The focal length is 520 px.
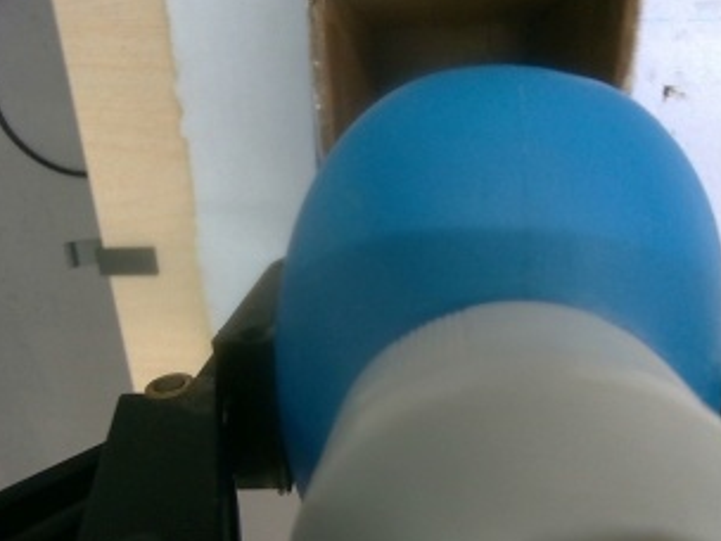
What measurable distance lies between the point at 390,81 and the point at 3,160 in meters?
1.14

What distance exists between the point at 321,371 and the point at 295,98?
0.28 meters

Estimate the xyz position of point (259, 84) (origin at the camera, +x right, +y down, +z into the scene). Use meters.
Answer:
(-0.064, -0.121, 0.341)

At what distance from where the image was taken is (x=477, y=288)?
77 millimetres

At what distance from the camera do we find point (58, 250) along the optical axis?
3.905 feet

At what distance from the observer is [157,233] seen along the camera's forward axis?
39.7cm

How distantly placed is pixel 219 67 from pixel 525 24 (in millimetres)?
193

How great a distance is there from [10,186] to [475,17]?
1.20 meters

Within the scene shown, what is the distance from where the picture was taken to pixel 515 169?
0.265 ft

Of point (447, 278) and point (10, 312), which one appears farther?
point (10, 312)

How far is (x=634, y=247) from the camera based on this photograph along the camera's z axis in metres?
0.08

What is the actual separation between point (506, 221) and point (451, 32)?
0.864 feet

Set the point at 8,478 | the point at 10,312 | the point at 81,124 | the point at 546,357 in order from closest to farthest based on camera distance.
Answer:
the point at 546,357, the point at 81,124, the point at 10,312, the point at 8,478

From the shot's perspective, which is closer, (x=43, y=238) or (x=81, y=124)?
(x=81, y=124)

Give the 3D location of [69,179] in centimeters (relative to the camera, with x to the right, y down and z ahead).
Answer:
(-60.3, -19.1, 114.0)

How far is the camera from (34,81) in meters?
1.09

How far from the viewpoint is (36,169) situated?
1.15 m

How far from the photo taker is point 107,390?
1.27 meters

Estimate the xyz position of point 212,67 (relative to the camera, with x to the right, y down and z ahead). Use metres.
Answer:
(-0.094, -0.131, 0.343)

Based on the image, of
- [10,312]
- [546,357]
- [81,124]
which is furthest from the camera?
[10,312]

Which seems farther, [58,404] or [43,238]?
[58,404]

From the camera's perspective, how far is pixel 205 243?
38.1 cm
